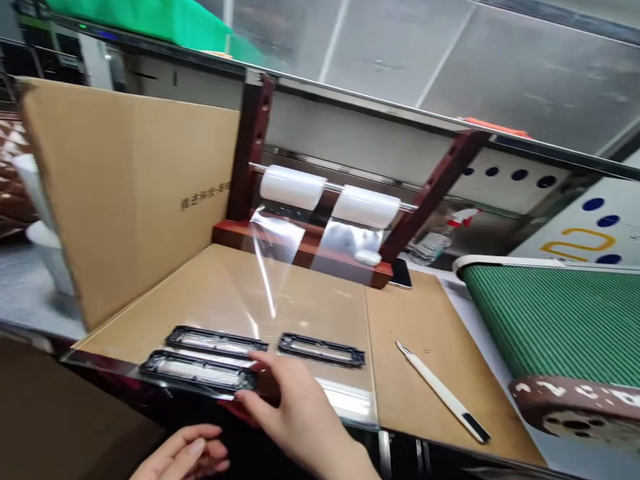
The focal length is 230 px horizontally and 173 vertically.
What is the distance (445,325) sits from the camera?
0.457 metres

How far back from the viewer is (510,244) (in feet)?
2.225

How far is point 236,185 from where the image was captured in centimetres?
48.0

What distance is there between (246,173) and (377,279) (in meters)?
0.395

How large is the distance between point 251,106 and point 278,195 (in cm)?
19.0

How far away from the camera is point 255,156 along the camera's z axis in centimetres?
45.9

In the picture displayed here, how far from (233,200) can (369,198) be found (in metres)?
0.288

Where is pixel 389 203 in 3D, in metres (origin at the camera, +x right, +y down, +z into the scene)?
(0.131, -0.090, 0.445)

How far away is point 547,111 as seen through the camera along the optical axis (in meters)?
0.483

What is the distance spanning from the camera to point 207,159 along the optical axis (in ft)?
1.304

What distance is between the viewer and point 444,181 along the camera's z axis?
408mm

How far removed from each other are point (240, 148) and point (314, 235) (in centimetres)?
26.4

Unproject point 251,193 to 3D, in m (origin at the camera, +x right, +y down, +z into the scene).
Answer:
(-0.155, -0.140, 0.528)

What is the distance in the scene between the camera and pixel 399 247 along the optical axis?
0.503 metres

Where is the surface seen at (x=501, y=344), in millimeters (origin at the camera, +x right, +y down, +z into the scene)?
(290, 222, 378)

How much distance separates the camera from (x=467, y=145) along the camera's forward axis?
374 millimetres
